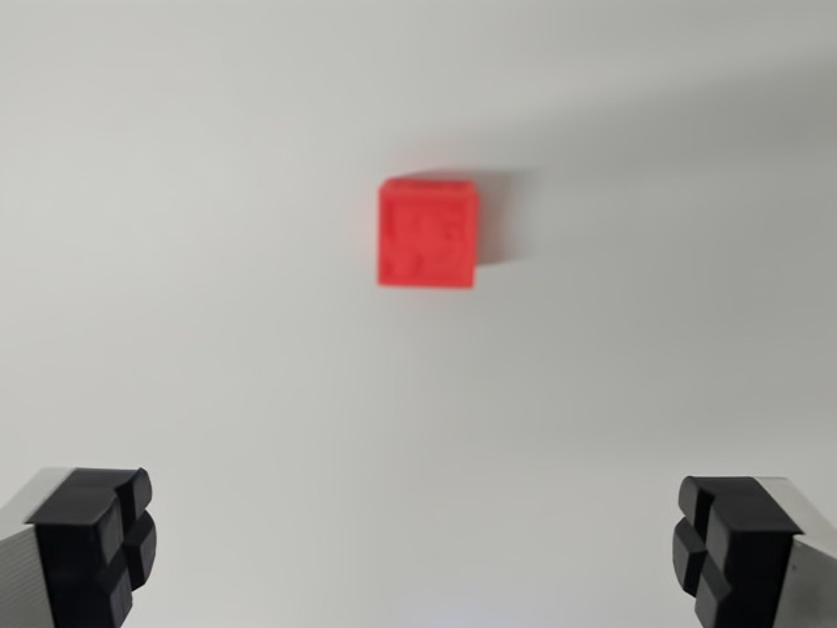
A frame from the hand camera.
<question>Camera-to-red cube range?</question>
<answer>approx. 35.7 cm</answer>
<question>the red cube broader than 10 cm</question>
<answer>no</answer>
